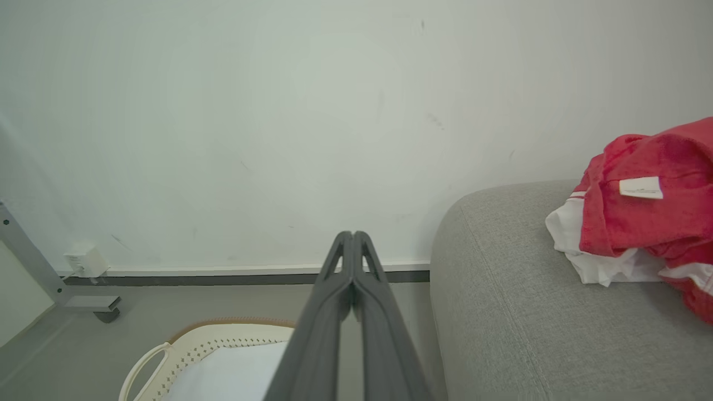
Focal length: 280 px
**Compute the depth of pixel (187,216) in camera coordinates.
[A] 72 centimeters
[B] 156 centimeters**
A

**Check whether pixel (479,49) lies at a greater depth than pixel (86,255).
[A] Yes
[B] No**
B

**In this image, is pixel (269,324) over 29 centimeters away from the camera?
[A] Yes
[B] No**
A

**Determine whether pixel (392,152) is located at a distance greater than 110 centimeters from the camera.
[A] Yes
[B] No**
B

**Need depth of pixel (275,39) from the camera.
[A] 50 centimeters
[B] 80 centimeters
[C] 128 centimeters
[D] 205 centimeters**
A

**Any idea how far pixel (187,216) is from pixel (256,163)?
[A] 41 centimeters
[B] 27 centimeters
[C] 18 centimeters**
B

